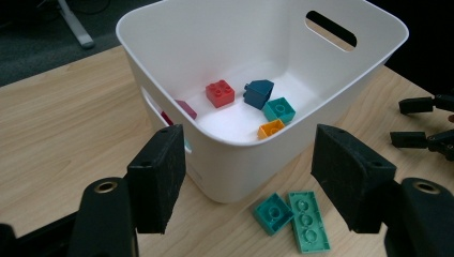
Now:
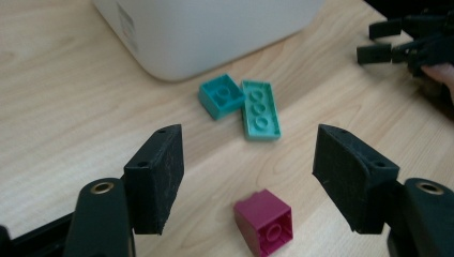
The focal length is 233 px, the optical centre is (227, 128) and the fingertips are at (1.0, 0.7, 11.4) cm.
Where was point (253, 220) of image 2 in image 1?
out of view
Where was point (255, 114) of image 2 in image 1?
[303, 225]
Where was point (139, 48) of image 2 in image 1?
[202, 177]
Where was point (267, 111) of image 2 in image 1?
[314, 223]
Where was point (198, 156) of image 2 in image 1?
out of view
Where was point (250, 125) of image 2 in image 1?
[300, 237]
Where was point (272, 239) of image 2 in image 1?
out of view
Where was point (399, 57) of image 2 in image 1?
[436, 148]
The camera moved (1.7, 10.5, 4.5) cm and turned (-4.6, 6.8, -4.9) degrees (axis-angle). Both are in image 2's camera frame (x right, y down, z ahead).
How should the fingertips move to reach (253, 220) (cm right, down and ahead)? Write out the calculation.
In image 1: out of view, so can't triangulate
Depth ~ 15.8 cm
Right of the camera = (x - centre x) * depth / focal length = (253 - 227) * 15.8 / 233 = 1.8 cm
Down from the camera = (y - centre y) * depth / focal length = (220 - 128) * 15.8 / 233 = 6.2 cm
From the fingertips = (right, down, depth) - fingertips = (1.8, 6.2, 15.8) - (1.0, 0.7, 11.4) = (0.8, 5.5, 4.4) cm
Between the fingers? no
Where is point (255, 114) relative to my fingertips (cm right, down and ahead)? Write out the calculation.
In image 1: (303, 225)
Lens distortion: small
Without the rotation = (303, 225) rotated by (4.6, -6.8, 4.9) degrees = (264, 206)
Parallax in y = 206 - 114 = 92 px
Pixels from centre = 206 - 128 = 78 px
Depth = (focal length * move down - pixels from centre * move ahead) / parallax = (233 * 10.5 - 78 * 4.5) / 92 = (2446.5 - 351) / 92 = 2095.5 / 92 = 22.8 cm
Right of the camera = (x - centre x) * depth / focal length = (255 - 227) * 22.8 / 233 = 2.7 cm
Down from the camera = (y - centre y) * depth / focal length = (114 - 128) * 22.8 / 233 = -1.4 cm
From the fingertips = (right, down, depth) - fingertips = (2.7, -1.4, 22.8) - (1.0, 0.7, 11.4) = (1.7, -2.1, 11.4) cm
Between the fingers? no
